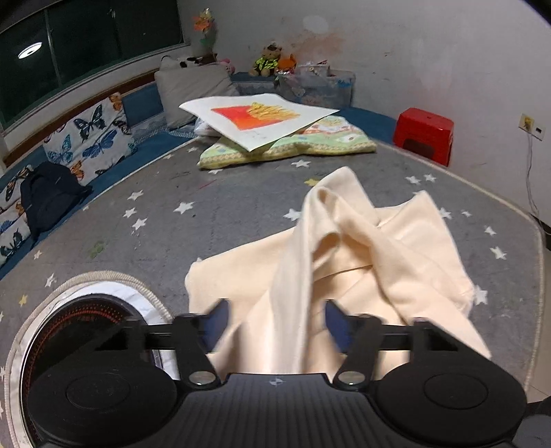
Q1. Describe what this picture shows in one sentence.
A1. A black gripper is in front of a crumpled cream cloth in an indoor room, with patterned cushions, a red box and other items around it.

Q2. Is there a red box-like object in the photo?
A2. Yes, there is a red box-like object towards the right.

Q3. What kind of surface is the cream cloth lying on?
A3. A grey surface with white stars

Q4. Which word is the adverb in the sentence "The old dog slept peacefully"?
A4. Peacefully

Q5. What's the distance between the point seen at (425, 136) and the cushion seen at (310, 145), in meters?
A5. 0.937 meters

